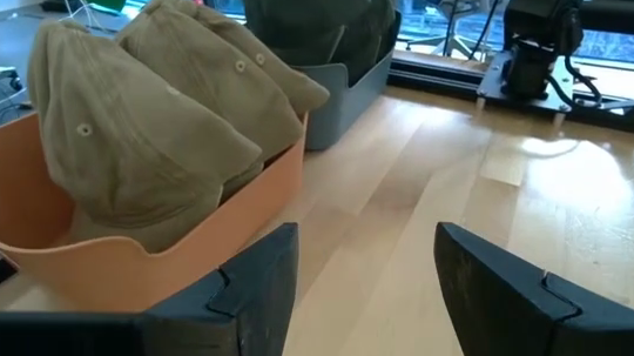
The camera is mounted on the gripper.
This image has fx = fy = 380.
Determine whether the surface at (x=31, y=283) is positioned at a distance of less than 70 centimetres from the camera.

Yes.

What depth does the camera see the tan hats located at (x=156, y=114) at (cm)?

The tan hats located at (x=156, y=114) appears at a camera distance of 23.4 centimetres.

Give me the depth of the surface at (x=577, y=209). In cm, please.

From the viewpoint of this photo, the surface at (x=577, y=209) is 38.7 centimetres away.

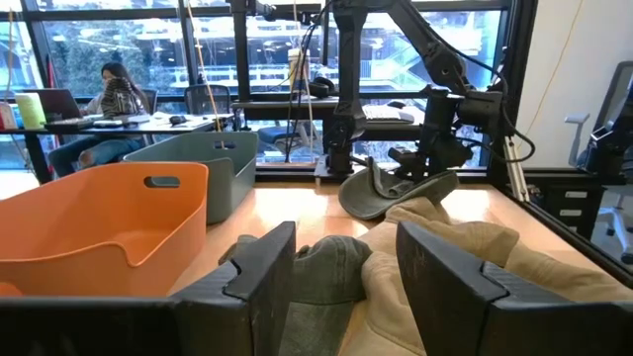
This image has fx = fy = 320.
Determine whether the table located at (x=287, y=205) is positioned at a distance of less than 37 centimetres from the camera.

No.

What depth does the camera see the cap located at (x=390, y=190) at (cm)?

The cap located at (x=390, y=190) appears at a camera distance of 62.3 centimetres.

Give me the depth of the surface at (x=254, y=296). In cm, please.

From the viewpoint of this photo, the surface at (x=254, y=296) is 6.1 centimetres away.

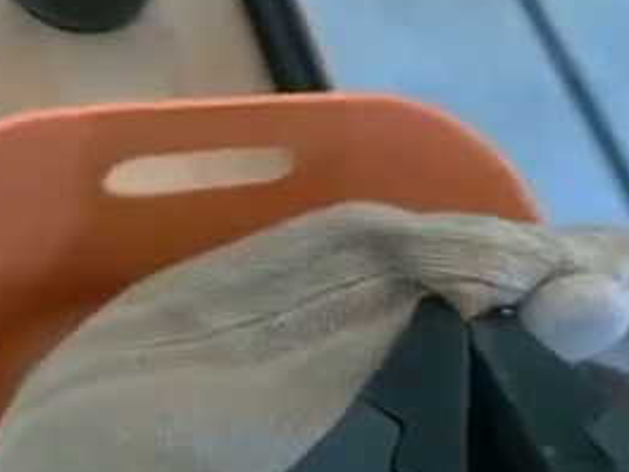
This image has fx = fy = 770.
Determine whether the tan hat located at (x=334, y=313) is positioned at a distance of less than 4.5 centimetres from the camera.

No.

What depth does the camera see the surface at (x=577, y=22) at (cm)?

The surface at (x=577, y=22) appears at a camera distance of 201.9 centimetres.

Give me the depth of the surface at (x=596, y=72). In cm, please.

From the viewpoint of this photo, the surface at (x=596, y=72) is 194.6 centimetres away.

